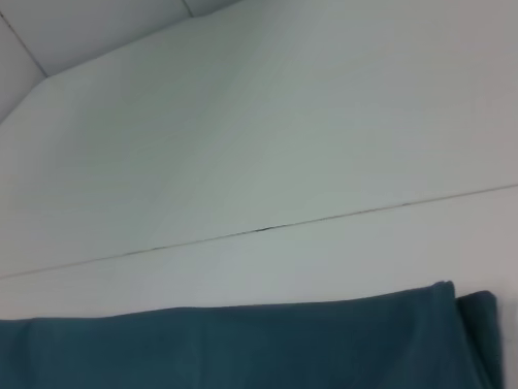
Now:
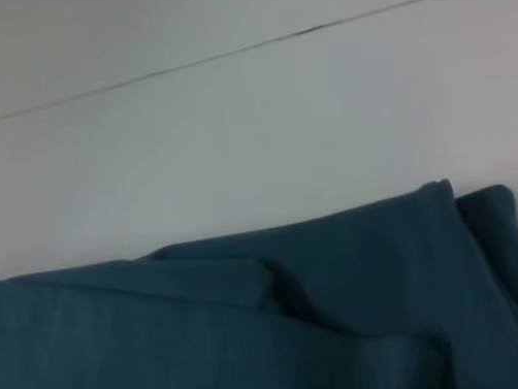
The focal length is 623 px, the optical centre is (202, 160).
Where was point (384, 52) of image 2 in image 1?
[305, 249]
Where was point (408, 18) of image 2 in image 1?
[323, 227]
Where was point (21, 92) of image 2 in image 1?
[63, 251]
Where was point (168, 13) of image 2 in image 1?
[177, 204]
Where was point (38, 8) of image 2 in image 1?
[87, 189]
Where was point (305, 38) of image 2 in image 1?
[260, 233]
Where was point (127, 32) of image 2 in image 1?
[146, 214]
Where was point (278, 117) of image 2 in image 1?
[232, 286]
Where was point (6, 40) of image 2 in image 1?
[60, 211]
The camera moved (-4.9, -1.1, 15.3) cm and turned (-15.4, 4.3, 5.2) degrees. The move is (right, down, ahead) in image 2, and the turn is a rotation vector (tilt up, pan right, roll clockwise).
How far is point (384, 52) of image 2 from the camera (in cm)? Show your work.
Same point in image 1: (305, 249)
Lens distortion: small
Without the rotation = (305, 249) rotated by (15.4, -4.3, -5.2) degrees = (257, 73)
Disparity in x = 257 - 384 = -127 px
Pixels from centre = 257 - 202 = 55 px
Depth = (focal length * move right - pixels from centre * move ahead) / disparity = (623 * (-4.9) - 55 * 15.3) / (-127) = (-3052.7 - 841.5) / (-127) = -3894.2 / (-127) = 30.7 cm
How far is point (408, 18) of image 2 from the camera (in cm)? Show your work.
Same point in image 1: (323, 227)
Lens distortion: small
Without the rotation = (323, 227) rotated by (15.4, -4.3, -5.2) degrees = (274, 50)
Disparity in x = 274 - 408 = -134 px
Pixels from centre = 274 - 202 = 72 px
Depth = (focal length * move right - pixels from centre * move ahead) / disparity = (623 * (-4.9) - 72 * 15.3) / (-134) = (-3052.7 - 1101.6) / (-134) = -4154.3 / (-134) = 31.0 cm
